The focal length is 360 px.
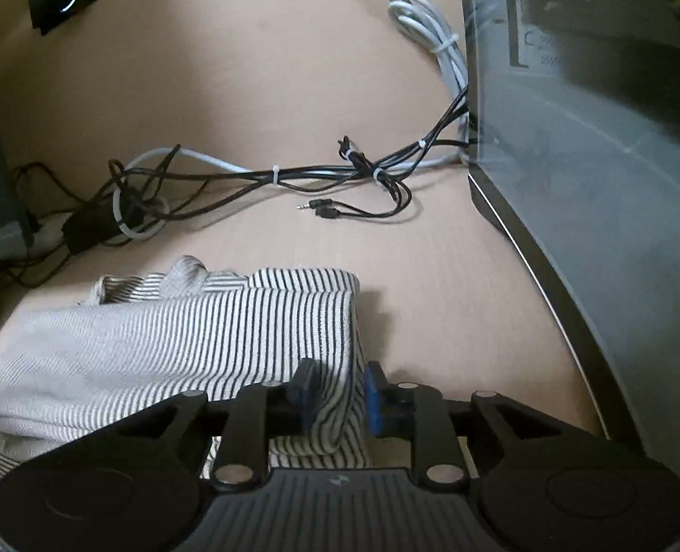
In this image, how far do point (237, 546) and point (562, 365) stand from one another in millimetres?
181

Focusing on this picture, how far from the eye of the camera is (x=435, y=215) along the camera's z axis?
11.52 inches

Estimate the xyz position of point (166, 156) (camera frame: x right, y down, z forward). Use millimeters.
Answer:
(-173, -121, 315)

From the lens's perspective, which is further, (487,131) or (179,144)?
(179,144)

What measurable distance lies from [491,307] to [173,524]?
0.661ft

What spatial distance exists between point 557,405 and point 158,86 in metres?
0.438

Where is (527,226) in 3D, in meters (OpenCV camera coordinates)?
(0.122, -0.033, 0.209)

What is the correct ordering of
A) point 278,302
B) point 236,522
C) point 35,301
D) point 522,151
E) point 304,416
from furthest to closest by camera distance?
1. point 35,301
2. point 522,151
3. point 278,302
4. point 304,416
5. point 236,522

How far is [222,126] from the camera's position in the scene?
1.134ft

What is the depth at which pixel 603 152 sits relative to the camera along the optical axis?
0.400ft

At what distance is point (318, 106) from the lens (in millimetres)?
335

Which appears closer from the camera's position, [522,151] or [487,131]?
[522,151]

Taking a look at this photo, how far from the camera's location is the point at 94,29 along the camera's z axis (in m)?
0.259

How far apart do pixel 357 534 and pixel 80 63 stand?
48.3 centimetres

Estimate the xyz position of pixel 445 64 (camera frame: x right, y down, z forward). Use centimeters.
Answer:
(9.8, -20.0, 28.4)

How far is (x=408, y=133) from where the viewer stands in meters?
0.348

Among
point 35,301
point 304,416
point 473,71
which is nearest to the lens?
point 304,416

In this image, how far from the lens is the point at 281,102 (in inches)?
13.08

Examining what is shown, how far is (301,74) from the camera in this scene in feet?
1.033

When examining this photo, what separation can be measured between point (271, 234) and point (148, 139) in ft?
0.676

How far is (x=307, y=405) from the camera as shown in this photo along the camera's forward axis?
0.321 feet

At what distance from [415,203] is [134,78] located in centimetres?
33.1

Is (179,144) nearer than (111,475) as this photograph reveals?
No
